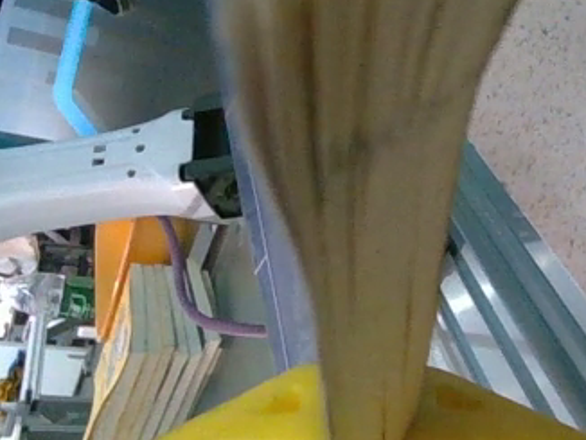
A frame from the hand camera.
Query: Can you measure the spot at (320, 430) to the spot at (367, 254) in inches? Return JSON.
Result: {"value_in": 1.0}
Query: Distance of the spot at (477, 322) relative to the spot at (216, 176) in inches? Return JSON.
Result: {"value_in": 7.3}
Query: Give me the range from the camera to the spot at (477, 322). Answer in inches. Return JSON.
Result: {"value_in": 16.4}
Query: Is the spot at (216, 176) out past 10 in from the camera? Return JSON.
Result: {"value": true}
Query: How far does the spot at (320, 430) lie from the point of view of this shot in inches? Return JSON.
Result: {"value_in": 2.9}
